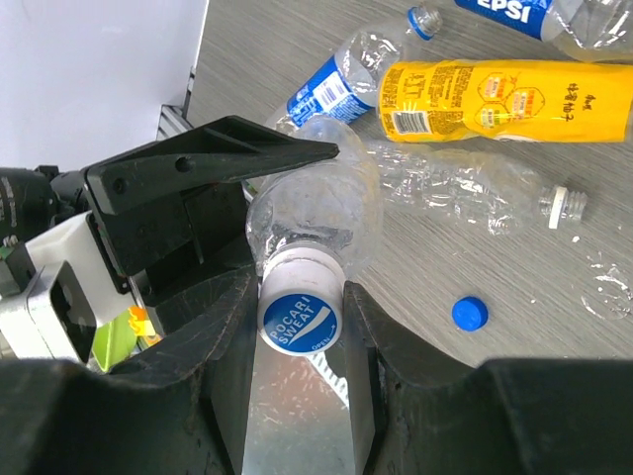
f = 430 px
<question>I need to know: is the surface at (x=465, y=319) over 20 cm from the camera? (yes/no)</question>
<answer>Yes</answer>
<question>I need to know: is the surface at (x=57, y=350) over 36 cm from the camera? (yes/no)</question>
<answer>No</answer>
<question>I need to know: is the surface at (x=393, y=24) over 20 cm from the camera? (yes/no)</question>
<answer>Yes</answer>
<question>I need to know: is the surface at (x=313, y=134) over 30 cm from the camera? (yes/no)</question>
<answer>No</answer>
<question>I need to know: is the surface at (x=52, y=284) over 10 cm from the camera? (yes/no)</question>
<answer>Yes</answer>
